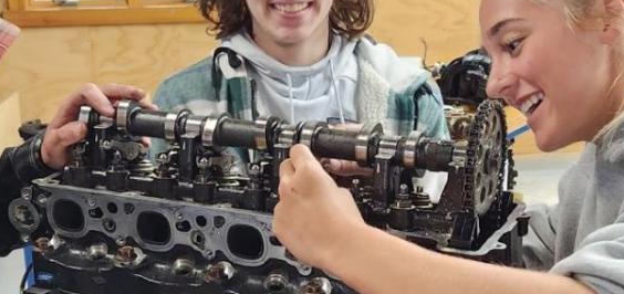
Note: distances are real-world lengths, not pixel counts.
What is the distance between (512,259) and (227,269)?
1.46 ft

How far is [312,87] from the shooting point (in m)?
1.96

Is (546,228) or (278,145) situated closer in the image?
(278,145)

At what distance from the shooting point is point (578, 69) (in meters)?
1.29

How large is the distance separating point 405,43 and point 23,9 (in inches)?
110

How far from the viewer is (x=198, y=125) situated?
1221 mm

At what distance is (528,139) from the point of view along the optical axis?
5.63 metres

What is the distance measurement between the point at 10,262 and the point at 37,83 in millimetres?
1837

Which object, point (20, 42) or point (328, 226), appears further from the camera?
point (20, 42)

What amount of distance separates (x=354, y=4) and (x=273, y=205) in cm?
100

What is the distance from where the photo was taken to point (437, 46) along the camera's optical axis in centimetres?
573

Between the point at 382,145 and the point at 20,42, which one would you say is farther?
the point at 20,42

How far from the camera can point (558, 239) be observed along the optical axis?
58.8 inches

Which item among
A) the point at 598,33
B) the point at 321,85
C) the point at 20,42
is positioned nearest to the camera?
the point at 598,33

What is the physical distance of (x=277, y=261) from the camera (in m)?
1.18

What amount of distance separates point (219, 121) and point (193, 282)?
0.26 meters

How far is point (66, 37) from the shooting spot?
5255mm

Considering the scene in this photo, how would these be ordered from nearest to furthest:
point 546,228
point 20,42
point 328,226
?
point 328,226 < point 546,228 < point 20,42

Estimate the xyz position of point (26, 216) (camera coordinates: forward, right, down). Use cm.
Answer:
(132, -52, 13)

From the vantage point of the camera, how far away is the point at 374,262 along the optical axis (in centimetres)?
97

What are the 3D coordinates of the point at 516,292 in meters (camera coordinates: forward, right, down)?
(0.91, 0.23, 0.17)

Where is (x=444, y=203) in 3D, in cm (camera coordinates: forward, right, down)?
(108, 18, 8)

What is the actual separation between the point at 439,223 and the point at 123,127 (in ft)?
1.83
